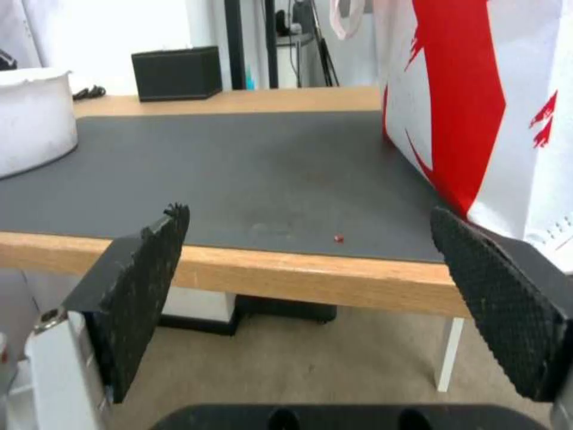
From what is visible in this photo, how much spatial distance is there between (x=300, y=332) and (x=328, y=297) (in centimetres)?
102.4

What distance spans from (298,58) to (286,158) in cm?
170.1

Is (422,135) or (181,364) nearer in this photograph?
(422,135)

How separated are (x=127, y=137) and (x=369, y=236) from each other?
1.595 ft

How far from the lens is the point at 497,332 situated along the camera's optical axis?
87 millimetres

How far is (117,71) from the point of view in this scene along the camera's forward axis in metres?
0.936

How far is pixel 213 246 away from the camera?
0.269 meters

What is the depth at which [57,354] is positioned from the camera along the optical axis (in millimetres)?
64

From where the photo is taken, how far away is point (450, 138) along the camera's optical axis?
0.230m

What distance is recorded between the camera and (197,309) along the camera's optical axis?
124.0 cm

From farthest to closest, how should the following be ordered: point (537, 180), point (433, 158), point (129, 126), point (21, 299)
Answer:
point (21, 299), point (129, 126), point (433, 158), point (537, 180)

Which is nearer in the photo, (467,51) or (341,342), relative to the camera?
(467,51)

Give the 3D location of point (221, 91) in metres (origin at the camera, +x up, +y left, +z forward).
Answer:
(0.282, 0.200, 0.884)

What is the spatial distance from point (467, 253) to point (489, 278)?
1.2cm

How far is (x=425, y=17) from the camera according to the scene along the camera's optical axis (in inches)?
9.03

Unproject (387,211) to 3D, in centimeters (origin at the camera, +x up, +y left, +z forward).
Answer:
(0.3, -10.1, 29.3)

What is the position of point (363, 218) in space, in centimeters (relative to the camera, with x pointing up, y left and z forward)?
(-0.3, -7.5, 28.6)

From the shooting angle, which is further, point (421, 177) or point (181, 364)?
point (181, 364)

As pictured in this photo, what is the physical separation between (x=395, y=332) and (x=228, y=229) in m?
1.102

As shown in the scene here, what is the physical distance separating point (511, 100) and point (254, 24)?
1.335 metres

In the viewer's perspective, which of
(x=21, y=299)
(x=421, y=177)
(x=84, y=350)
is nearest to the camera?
(x=84, y=350)

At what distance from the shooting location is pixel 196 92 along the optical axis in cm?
78.0

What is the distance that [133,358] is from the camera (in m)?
0.085
